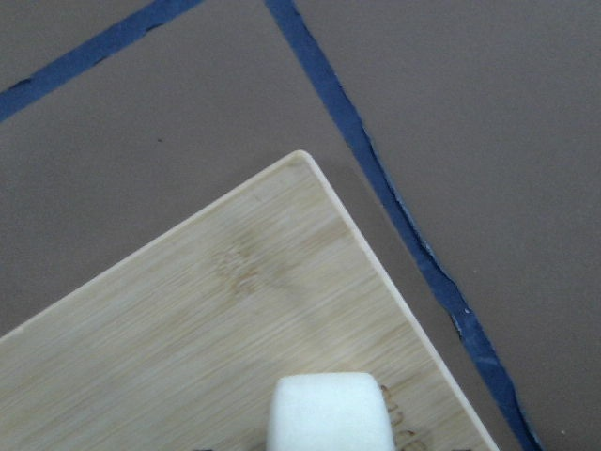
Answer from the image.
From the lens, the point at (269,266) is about 15.2 cm away.
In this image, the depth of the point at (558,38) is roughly 16.7 cm.
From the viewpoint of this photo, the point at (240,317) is 15.3 cm away.
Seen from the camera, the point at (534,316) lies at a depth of 16.7 cm.
